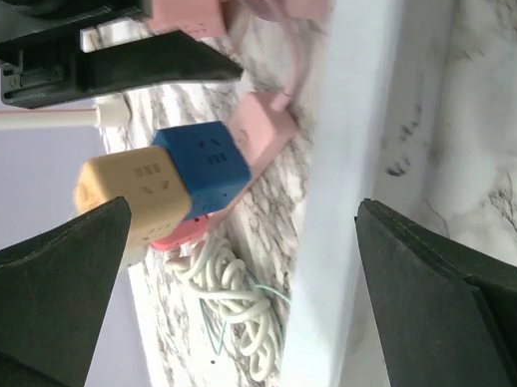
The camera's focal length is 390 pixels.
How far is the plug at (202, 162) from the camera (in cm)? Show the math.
Physical size ≈ 7.2 cm
Edges: (187, 125), (222, 208)
Size in pixels = sqrt((222 - 187)^2 + (208 - 125)^2) = 90 px
Distance from the camera = focal length * physical size / size in pixels = 390 * 7.2 / 90 = 31.2 cm
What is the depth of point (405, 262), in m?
0.100
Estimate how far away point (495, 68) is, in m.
0.198
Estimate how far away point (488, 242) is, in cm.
20.9
